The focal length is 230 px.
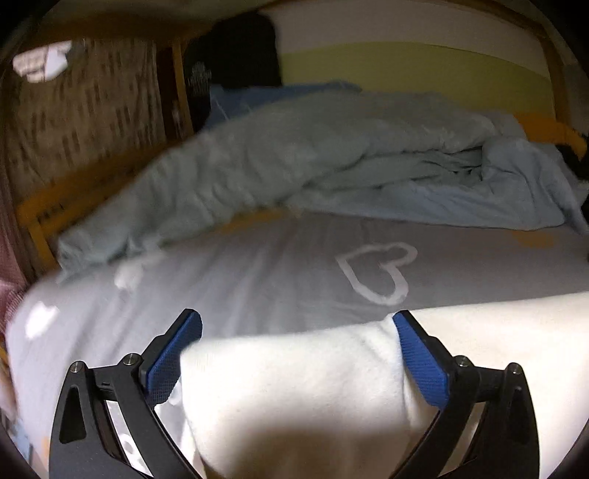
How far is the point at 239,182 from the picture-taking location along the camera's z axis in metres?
0.490

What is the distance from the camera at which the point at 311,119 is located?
505 millimetres

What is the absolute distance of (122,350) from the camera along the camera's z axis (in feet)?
0.593

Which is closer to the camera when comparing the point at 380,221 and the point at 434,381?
the point at 434,381

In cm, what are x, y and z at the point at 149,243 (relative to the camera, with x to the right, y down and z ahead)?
(-30.6, -0.7, 41.5)

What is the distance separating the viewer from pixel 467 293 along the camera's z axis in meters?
0.203

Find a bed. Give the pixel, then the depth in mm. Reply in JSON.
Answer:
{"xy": [257, 280], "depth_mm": 282}

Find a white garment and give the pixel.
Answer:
(294, 387)

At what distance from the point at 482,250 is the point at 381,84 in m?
0.785

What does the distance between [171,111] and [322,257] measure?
1.129 metres

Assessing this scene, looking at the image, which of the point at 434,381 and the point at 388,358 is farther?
the point at 388,358

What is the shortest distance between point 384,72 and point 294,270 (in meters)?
0.891

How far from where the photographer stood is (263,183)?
48.9 centimetres

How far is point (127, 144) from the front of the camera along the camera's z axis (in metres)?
0.696

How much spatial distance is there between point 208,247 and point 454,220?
44.5 centimetres

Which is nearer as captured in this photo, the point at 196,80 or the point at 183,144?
the point at 183,144

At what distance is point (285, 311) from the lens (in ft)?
0.756

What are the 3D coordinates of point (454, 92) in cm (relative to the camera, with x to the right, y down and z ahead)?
(65.9, -62.7, 57.9)

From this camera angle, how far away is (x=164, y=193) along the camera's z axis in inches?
19.77

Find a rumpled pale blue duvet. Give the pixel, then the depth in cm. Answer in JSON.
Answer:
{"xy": [294, 154], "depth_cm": 48.2}
